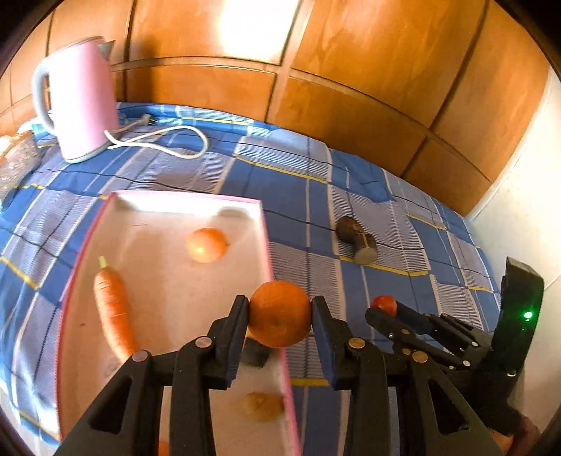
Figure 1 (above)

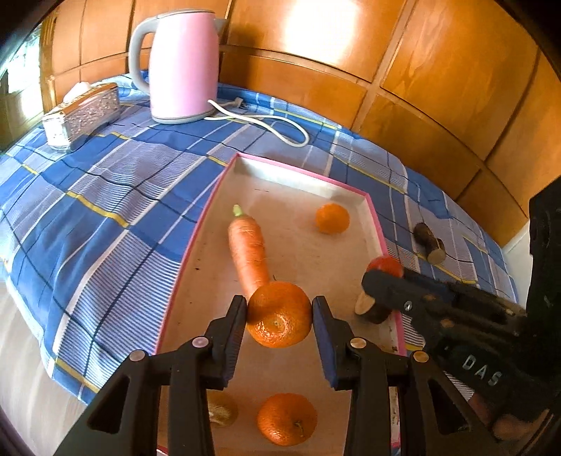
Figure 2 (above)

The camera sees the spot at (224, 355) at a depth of 72 millimeters.
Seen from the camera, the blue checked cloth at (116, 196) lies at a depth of 197 millimeters.
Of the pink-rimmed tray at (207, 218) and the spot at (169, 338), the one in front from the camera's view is the spot at (169, 338).
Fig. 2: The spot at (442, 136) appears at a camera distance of 373 millimeters.
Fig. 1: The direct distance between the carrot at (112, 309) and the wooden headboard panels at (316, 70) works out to 491 millimeters.
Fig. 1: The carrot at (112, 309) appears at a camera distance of 126 millimeters.
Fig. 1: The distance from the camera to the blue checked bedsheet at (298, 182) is 344 millimeters.
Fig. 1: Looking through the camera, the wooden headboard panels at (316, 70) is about 325 millimeters away.
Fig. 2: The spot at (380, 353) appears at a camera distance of 68 millimeters.
